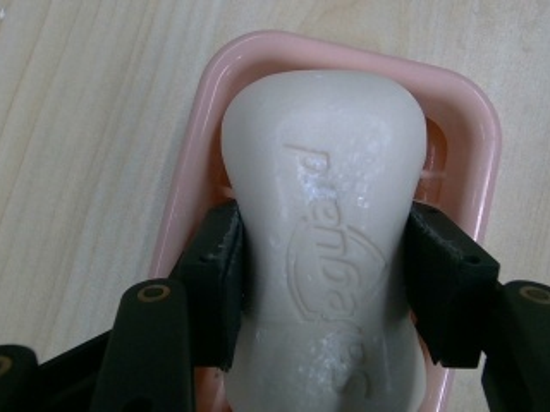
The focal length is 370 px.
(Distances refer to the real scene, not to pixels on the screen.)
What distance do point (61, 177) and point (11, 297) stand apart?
1.81 inches

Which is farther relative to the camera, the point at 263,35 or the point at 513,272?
the point at 513,272

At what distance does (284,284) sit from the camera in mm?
72

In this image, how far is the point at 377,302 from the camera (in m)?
0.072

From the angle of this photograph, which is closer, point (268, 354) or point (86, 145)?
point (268, 354)

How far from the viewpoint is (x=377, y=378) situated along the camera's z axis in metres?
0.071

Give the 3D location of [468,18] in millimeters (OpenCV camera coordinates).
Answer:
(71, -69, 133)

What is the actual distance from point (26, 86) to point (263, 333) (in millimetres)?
129

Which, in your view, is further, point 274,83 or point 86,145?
point 86,145

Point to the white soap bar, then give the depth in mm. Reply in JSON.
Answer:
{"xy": [329, 213], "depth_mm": 71}

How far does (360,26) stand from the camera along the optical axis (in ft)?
0.440

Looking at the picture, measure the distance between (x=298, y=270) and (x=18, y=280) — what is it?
11.6 centimetres

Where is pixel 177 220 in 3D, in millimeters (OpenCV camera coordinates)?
(-26, 4, 103)

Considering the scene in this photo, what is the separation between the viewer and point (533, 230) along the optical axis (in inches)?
5.07

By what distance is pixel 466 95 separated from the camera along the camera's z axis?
0.324 feet

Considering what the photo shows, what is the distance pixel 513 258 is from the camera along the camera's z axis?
0.129 m

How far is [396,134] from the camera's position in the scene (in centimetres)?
7.5

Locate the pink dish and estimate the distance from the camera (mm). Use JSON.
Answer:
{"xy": [475, 121], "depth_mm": 98}

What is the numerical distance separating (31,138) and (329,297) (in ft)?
0.412
